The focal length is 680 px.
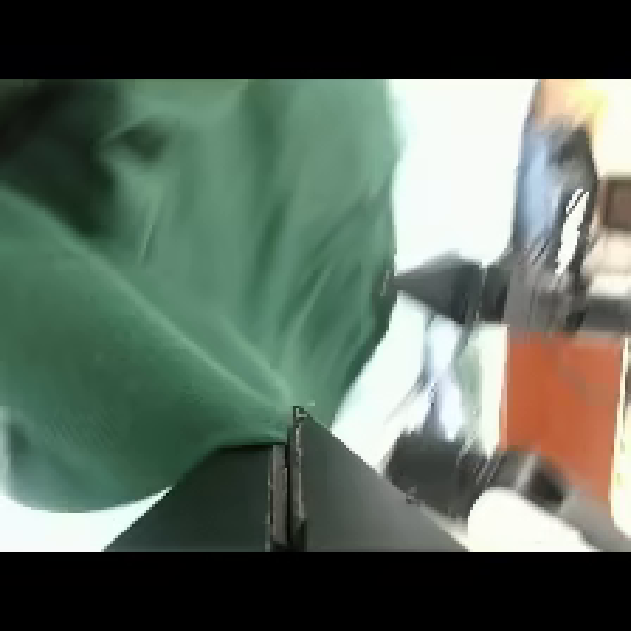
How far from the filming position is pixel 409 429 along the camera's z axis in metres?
0.735

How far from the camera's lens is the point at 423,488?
26.04 inches

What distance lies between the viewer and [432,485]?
0.657 m

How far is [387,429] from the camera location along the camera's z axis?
689 millimetres

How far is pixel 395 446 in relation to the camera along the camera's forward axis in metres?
0.706

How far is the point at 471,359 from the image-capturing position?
2.690 feet

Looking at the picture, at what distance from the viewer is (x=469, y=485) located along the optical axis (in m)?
0.638

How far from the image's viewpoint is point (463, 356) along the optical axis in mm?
807

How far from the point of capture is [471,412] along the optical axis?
842mm

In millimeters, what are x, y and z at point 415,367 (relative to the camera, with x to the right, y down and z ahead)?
(134, 45, 747)
